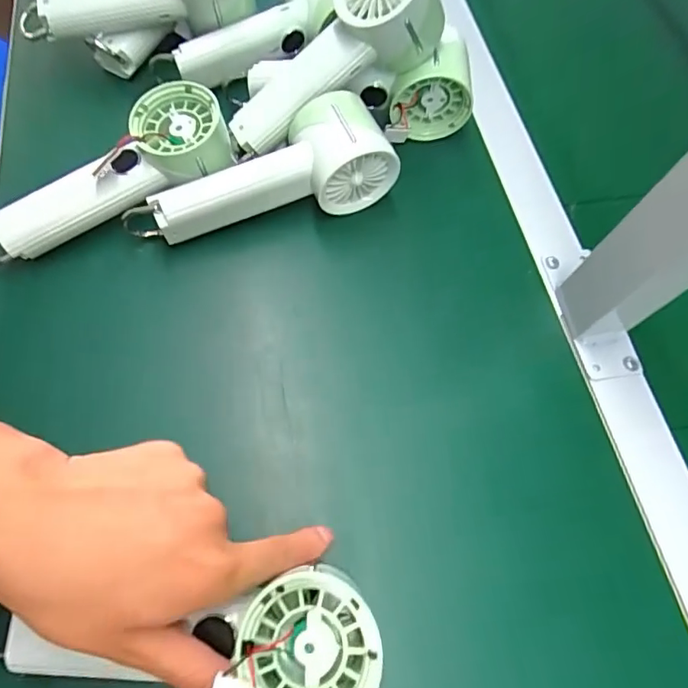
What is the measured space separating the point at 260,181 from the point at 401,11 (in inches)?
5.47

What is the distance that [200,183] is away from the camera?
0.35m

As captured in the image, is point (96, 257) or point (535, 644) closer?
point (96, 257)

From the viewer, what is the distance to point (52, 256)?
13.95 inches

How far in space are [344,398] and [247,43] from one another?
0.32 meters

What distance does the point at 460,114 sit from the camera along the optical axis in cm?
41.1

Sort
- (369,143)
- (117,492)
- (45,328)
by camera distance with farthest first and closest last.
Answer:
(45,328)
(369,143)
(117,492)

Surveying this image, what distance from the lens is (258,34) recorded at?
0.42 metres

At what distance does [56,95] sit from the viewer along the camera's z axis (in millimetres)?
452

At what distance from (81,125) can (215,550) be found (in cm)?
44.0

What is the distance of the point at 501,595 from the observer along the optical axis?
497 millimetres

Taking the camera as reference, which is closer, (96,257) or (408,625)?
(96,257)

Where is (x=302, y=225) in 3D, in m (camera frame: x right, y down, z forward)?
(-0.033, -0.091, 0.393)

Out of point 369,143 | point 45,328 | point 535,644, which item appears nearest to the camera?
point 369,143

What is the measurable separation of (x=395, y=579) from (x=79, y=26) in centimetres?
55.7

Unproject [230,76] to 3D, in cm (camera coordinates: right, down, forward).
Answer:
(-9.3, -21.9, 41.1)

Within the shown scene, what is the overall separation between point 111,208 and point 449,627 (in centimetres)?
46.5

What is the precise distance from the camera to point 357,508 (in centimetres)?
50.3

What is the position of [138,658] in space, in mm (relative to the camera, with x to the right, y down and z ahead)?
(-87, 132, 218)

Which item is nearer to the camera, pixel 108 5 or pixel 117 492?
pixel 117 492

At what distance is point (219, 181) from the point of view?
35.1cm

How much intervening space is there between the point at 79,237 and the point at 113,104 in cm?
18.1

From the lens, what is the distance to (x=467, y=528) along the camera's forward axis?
1.659 feet
